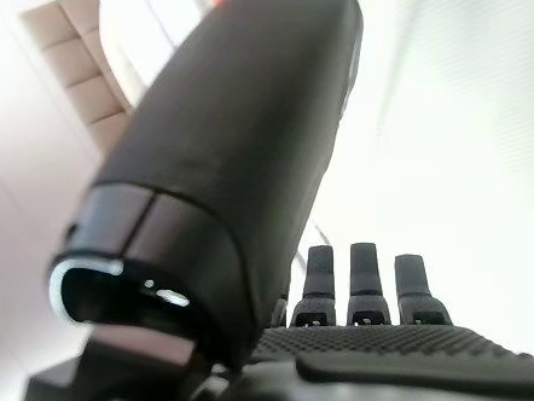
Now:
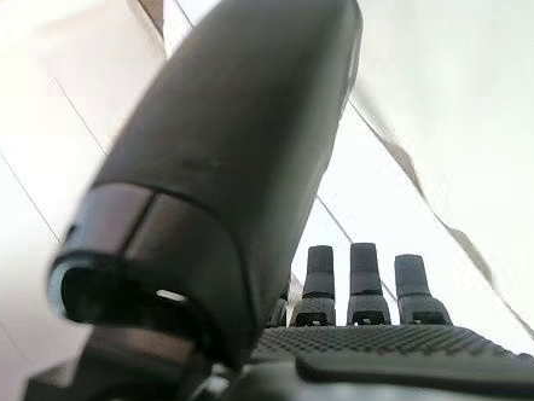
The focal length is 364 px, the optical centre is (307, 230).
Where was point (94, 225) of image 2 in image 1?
on the gripper
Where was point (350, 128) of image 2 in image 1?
hidden
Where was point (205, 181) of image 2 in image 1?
on the gripper
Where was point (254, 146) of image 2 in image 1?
on the gripper
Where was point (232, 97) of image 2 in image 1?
on the gripper
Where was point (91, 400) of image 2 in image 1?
on the gripper
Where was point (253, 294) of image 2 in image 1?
on the gripper
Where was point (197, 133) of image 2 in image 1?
on the gripper
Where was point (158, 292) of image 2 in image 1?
on the gripper
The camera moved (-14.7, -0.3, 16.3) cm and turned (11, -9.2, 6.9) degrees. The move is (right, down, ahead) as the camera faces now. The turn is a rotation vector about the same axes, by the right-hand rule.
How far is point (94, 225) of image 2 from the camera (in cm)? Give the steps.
Match in image 1: it moves with the camera, so can't triangulate
Estimated depth ≈ 4.9 cm
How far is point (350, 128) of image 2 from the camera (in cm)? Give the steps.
Match in image 1: hidden, so can't triangulate
Estimated depth ≈ 57.4 cm
